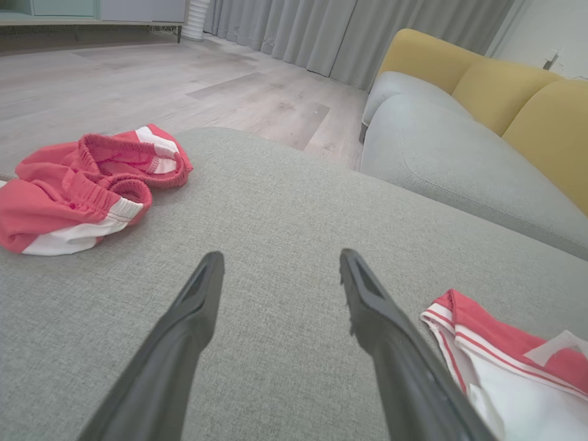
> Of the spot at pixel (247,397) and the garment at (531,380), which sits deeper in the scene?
the garment at (531,380)
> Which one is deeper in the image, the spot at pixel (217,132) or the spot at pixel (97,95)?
the spot at pixel (97,95)
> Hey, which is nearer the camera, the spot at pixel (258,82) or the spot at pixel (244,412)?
the spot at pixel (244,412)
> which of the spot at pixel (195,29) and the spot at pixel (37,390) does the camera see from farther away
the spot at pixel (195,29)
